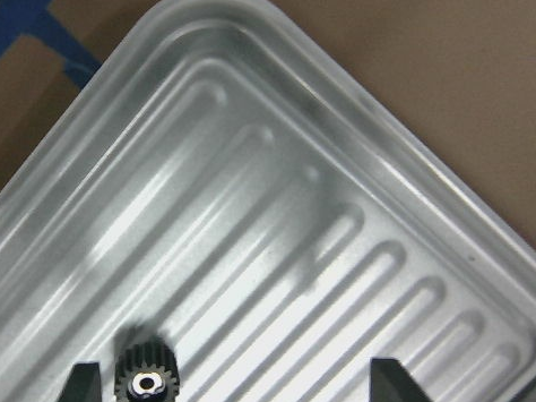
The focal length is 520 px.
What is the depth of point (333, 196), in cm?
17.0
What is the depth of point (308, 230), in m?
0.173
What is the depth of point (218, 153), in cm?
16.5
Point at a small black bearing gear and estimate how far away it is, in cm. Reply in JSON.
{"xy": [145, 374], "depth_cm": 17.3}
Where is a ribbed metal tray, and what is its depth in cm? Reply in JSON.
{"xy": [226, 201], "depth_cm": 16.9}
